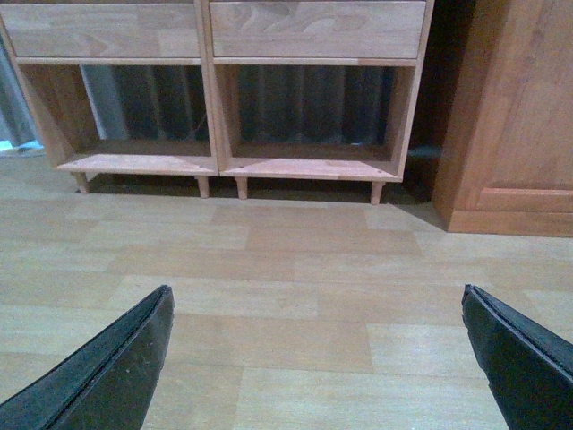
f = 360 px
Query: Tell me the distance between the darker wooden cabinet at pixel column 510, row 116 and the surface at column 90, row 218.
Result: 1266 millimetres
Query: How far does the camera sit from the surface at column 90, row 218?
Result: 1162 millimetres
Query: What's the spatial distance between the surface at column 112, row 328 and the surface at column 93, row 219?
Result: 1232 millimetres
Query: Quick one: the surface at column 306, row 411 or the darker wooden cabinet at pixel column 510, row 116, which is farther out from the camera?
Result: the darker wooden cabinet at pixel column 510, row 116
